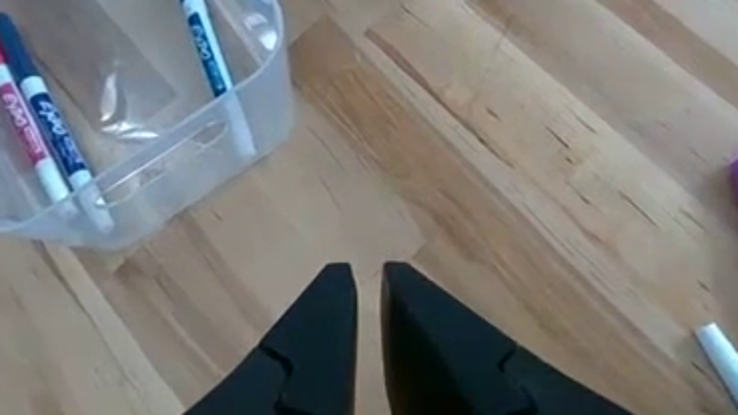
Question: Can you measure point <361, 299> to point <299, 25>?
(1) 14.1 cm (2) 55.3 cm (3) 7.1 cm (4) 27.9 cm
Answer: (1) 14.1 cm

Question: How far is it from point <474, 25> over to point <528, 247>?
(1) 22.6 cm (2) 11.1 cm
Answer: (2) 11.1 cm

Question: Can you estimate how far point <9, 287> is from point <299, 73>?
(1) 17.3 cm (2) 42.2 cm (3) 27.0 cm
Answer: (1) 17.3 cm

